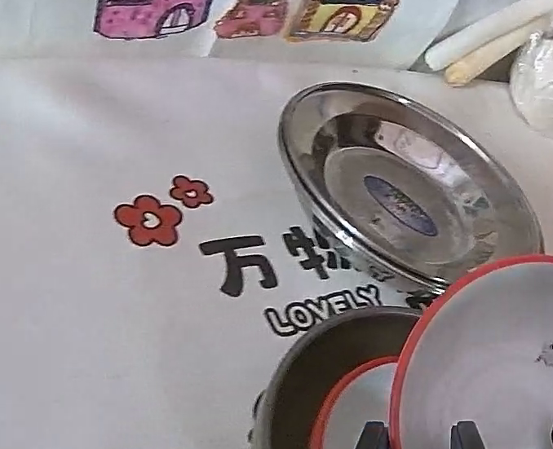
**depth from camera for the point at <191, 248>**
27.9 cm

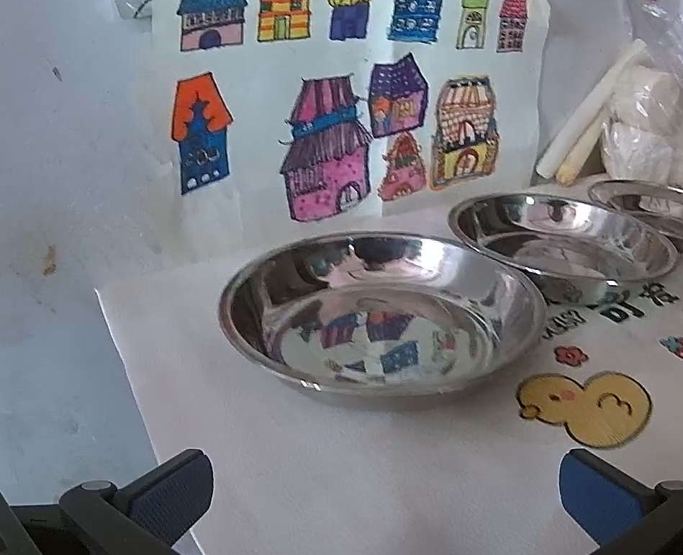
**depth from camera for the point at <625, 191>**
48.4 cm

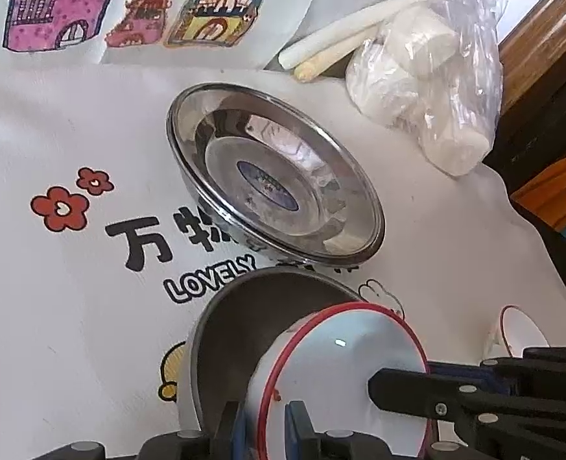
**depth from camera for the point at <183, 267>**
26.1 cm

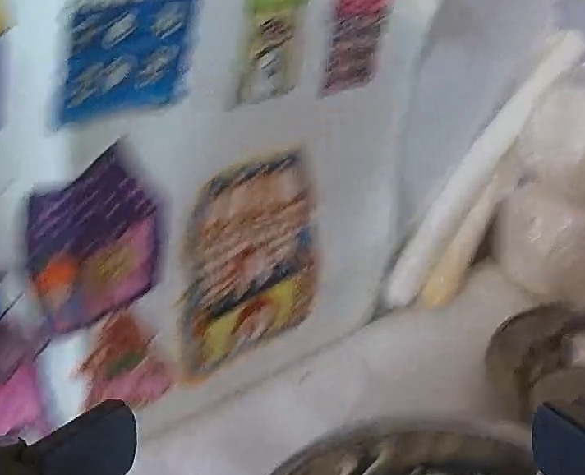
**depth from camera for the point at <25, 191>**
19.2 cm

